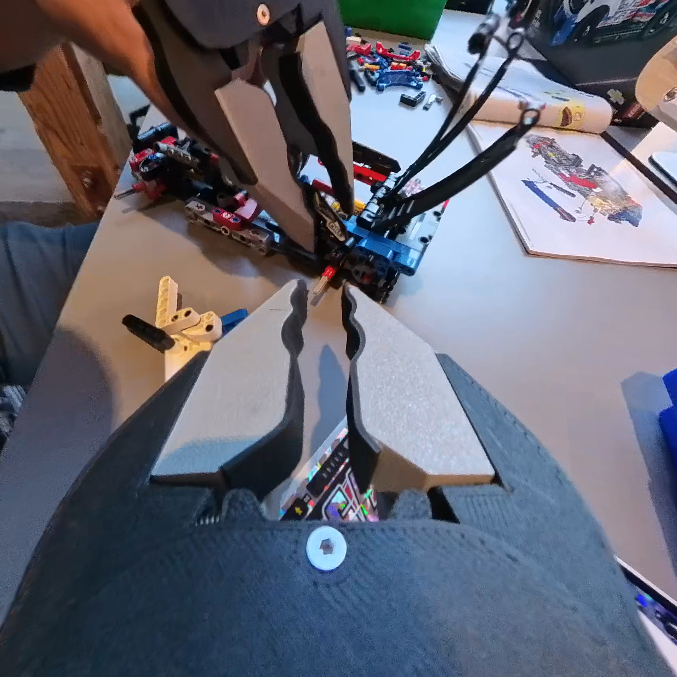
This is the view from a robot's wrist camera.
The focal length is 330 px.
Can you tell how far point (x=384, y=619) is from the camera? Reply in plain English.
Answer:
Point (x=384, y=619) appears at a camera distance of 45 mm.
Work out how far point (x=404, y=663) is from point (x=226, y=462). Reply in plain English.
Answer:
The 3D distance between point (x=404, y=663) and point (x=226, y=462) comes to 41 mm.
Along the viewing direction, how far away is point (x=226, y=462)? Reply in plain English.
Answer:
The photo places point (x=226, y=462) at a depth of 66 mm.
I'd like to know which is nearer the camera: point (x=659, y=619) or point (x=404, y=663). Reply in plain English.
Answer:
Checking point (x=659, y=619) against point (x=404, y=663), the one with less depth is point (x=404, y=663).
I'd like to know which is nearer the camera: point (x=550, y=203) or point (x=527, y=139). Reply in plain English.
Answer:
In the comparison between point (x=550, y=203) and point (x=527, y=139), the closer to the camera is point (x=550, y=203).
